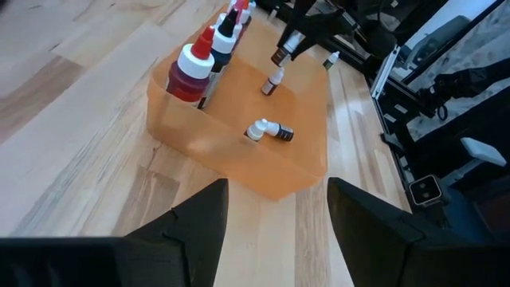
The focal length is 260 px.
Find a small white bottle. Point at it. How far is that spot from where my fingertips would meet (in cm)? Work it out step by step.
Where the fingertips would meet: pixel (280, 191), depth ≈ 11.0 cm
Small white bottle: pixel (273, 80), depth ≈ 39.0 cm
Forward = object depth - fingertip depth = 39.0 - 11.0 = 28.0 cm
Right of the fingertips ≈ 1.5 cm
Down from the fingertips ≈ -11.7 cm
Straight-line distance = √(forward² + right² + down²) = √(28.0² + 1.5² + (-11.7)²) = 30.4 cm
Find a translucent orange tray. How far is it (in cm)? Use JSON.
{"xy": [279, 167], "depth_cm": 24.1}
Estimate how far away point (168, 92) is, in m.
0.22
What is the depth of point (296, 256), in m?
0.26
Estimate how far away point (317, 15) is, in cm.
31.9
